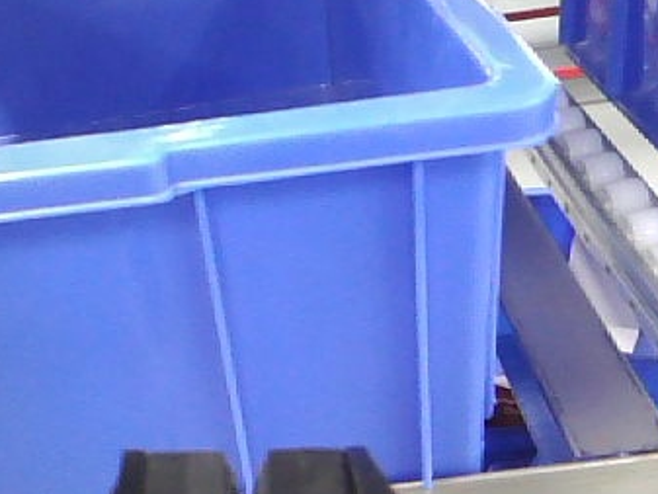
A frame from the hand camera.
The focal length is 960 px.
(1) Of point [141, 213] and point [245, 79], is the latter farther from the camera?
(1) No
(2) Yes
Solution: (2) Yes
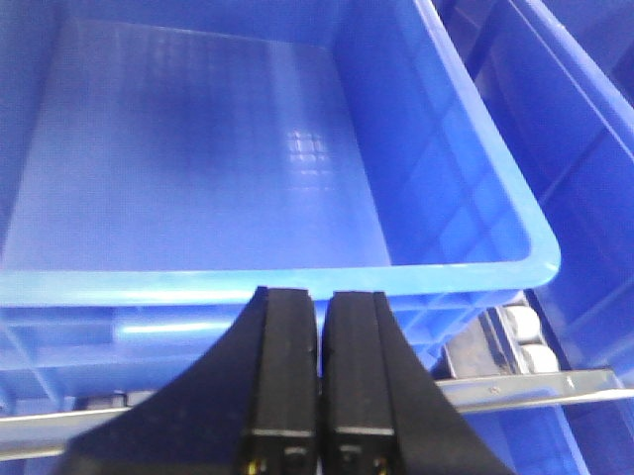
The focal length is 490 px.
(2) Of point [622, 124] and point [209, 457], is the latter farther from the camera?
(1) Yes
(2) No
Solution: (2) No
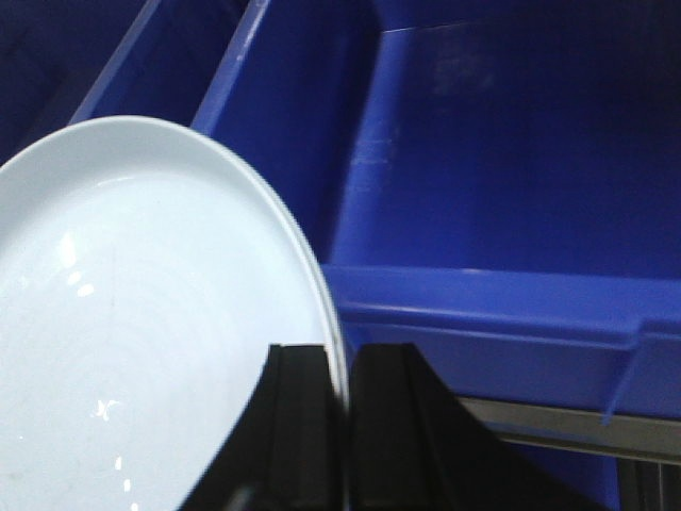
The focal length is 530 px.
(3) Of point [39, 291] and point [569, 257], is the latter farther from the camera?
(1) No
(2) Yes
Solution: (2) Yes
